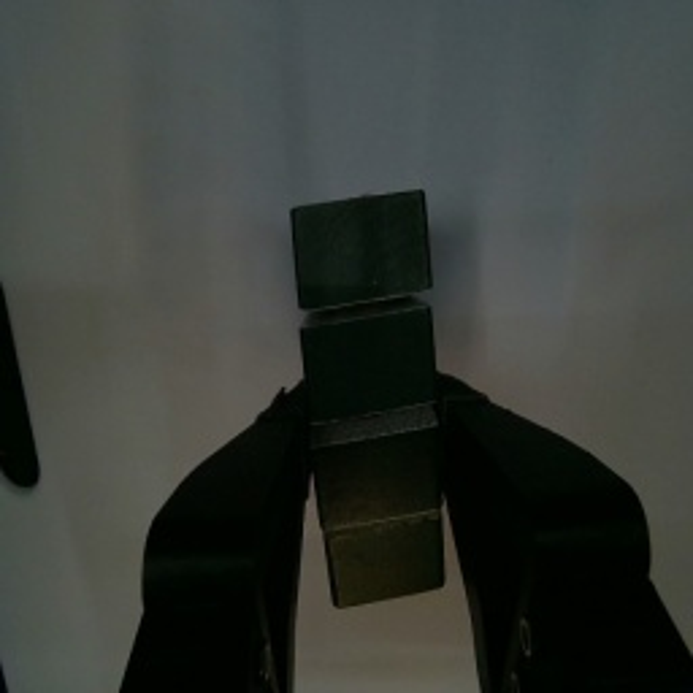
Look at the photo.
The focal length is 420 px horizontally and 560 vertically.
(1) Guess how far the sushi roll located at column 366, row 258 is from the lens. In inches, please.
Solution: around 4 in
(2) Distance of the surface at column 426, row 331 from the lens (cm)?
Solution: around 10 cm
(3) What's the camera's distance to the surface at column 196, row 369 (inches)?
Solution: around 6 in
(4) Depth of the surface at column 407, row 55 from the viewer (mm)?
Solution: around 137 mm
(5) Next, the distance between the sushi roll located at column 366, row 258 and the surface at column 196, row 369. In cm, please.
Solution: around 9 cm
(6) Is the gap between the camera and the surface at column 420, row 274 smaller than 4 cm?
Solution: no
